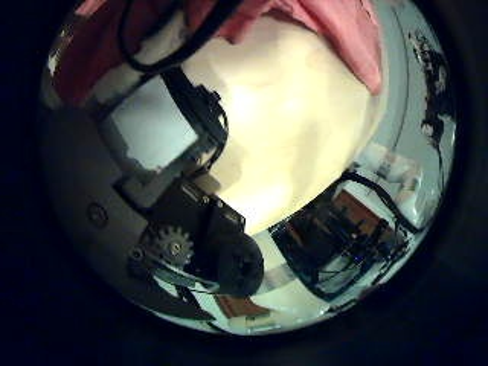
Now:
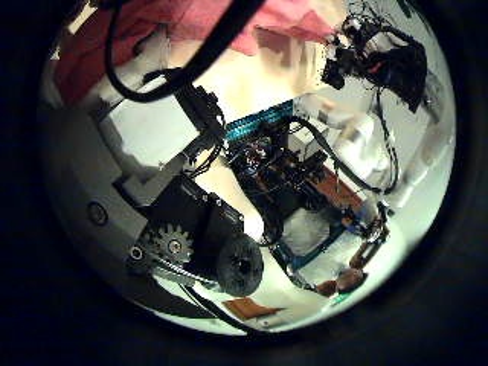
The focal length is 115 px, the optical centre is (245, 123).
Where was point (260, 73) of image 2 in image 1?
[343, 143]
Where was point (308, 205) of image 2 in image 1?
[346, 250]
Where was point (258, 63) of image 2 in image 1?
[346, 128]
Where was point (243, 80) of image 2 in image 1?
[325, 161]
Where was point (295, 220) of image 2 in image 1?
[329, 265]
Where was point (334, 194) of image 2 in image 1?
[362, 223]
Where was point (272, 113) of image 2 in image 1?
hidden
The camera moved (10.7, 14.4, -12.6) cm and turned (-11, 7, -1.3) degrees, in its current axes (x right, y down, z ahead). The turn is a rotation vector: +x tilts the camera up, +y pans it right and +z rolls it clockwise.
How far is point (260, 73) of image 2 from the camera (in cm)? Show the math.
In image 1: (343, 143)
Lens distortion: too large to triangulate
Estimated depth ~ 30.6 cm
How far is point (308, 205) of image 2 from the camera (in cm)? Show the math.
In image 1: (346, 250)
Lens distortion: too large to triangulate
Estimated depth ~ 52.3 cm
